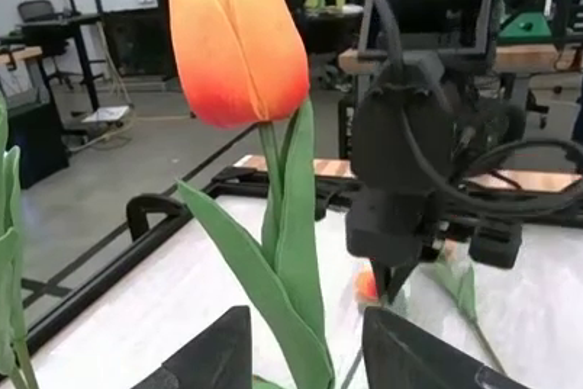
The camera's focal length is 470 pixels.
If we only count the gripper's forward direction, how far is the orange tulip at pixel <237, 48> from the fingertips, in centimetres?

About 3.3 centimetres.

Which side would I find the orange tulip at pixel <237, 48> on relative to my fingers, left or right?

Left.

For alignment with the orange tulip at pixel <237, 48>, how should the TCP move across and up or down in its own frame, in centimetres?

1.7 centimetres to the left and 6.2 centimetres up.

